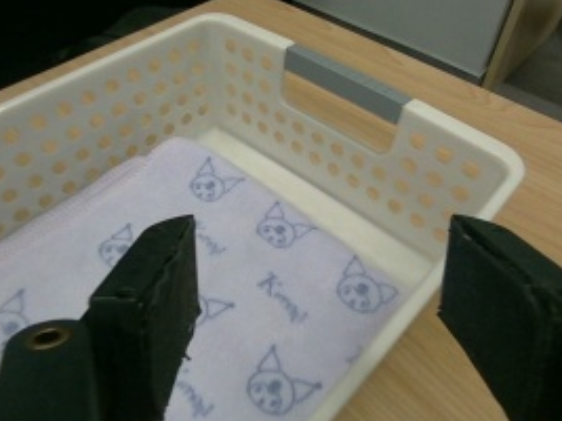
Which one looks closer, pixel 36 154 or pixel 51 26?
pixel 36 154

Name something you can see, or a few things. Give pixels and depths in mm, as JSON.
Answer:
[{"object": "cloth", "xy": [259, 283], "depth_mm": 250}]

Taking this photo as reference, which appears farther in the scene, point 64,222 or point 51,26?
point 51,26

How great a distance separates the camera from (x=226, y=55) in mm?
293

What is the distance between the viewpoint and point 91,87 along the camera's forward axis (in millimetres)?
249

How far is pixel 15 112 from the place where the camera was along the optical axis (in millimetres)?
226

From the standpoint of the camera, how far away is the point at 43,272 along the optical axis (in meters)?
0.240

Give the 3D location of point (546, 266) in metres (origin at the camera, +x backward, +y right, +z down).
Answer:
(-0.078, 0.045, 0.010)

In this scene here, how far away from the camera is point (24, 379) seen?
5.9 cm

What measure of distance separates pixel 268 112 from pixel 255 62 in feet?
0.106

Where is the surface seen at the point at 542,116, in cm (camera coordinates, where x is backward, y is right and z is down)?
(-35.7, 20.4, -7.3)

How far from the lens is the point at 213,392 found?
210 millimetres

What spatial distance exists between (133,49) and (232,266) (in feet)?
0.440

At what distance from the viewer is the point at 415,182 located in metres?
0.240

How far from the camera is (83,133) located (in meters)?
0.259

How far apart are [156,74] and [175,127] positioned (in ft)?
0.136

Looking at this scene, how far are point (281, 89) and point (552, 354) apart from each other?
23.4 cm

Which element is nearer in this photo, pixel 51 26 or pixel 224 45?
pixel 224 45
